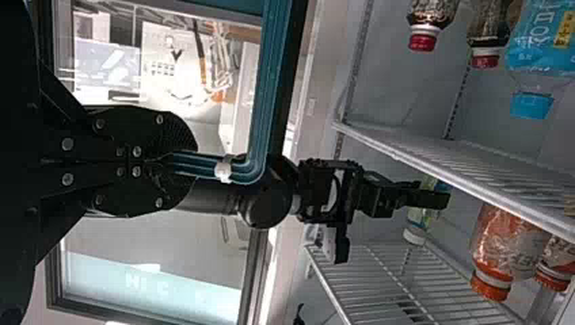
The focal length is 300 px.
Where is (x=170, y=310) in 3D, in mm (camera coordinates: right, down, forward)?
(-324, 414, 806)

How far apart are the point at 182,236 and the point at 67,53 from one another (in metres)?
0.479

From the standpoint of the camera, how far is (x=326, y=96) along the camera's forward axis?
1.922 feet

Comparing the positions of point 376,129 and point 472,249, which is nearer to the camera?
point 472,249

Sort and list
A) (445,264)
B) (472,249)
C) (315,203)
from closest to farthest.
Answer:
1. (472,249)
2. (315,203)
3. (445,264)

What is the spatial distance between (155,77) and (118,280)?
535 mm

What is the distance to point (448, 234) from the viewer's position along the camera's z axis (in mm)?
725

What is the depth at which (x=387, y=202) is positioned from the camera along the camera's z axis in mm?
463

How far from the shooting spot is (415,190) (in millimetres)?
498

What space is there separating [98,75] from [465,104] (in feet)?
2.684

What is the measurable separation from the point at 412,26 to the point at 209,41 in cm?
40.3

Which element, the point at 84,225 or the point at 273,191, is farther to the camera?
the point at 84,225

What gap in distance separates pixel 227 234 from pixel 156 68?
43.0cm

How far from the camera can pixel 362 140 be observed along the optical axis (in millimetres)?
470

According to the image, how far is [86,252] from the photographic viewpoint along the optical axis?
73.3 centimetres

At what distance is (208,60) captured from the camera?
0.634 metres

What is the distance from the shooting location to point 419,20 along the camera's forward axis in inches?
16.26

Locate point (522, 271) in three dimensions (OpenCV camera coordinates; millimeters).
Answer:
(248, 117, 307)

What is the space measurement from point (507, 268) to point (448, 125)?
1.480ft

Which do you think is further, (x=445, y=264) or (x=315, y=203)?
(x=445, y=264)

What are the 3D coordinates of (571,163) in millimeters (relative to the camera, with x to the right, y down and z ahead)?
(464, 3, 477)

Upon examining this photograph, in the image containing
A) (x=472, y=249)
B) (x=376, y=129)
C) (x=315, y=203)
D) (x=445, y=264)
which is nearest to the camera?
(x=472, y=249)

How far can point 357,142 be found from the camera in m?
0.637
